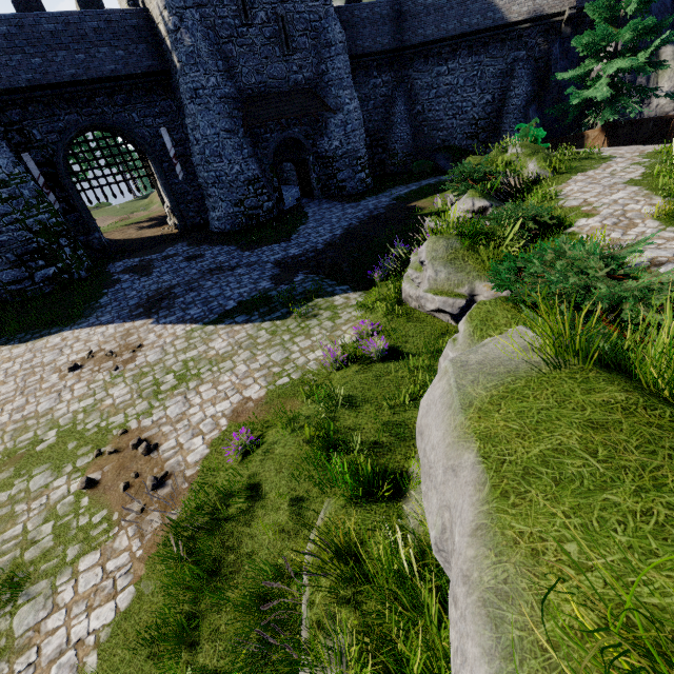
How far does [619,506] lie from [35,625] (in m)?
7.27

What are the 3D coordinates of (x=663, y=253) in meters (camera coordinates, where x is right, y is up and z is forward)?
(5.75, 1.47, 5.93)

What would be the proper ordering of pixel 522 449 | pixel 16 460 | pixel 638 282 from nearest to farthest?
pixel 522 449 < pixel 638 282 < pixel 16 460

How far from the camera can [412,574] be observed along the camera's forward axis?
11.8 feet

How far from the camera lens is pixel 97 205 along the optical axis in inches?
1946

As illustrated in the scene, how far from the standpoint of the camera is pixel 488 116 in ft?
80.8

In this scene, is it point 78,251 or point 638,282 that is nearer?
point 638,282

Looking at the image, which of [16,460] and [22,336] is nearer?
[16,460]

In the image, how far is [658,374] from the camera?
246cm

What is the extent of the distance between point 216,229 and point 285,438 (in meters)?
18.8

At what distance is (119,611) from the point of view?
4773mm

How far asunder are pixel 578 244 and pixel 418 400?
13.1ft

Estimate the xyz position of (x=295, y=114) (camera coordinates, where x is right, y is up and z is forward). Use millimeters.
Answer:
(-2513, 13456, 20359)

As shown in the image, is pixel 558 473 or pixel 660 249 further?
pixel 660 249

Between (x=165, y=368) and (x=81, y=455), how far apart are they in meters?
2.83

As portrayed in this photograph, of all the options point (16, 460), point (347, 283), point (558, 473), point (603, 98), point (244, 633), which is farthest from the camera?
point (603, 98)

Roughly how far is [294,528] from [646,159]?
16.1 metres

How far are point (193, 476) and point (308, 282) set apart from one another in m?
7.89

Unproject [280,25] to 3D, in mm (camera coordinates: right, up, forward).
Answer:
(-3145, 17372, 18812)

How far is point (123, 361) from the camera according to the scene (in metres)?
10.0

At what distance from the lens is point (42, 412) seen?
866 cm

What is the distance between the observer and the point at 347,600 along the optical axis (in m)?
3.81

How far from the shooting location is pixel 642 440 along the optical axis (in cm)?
208
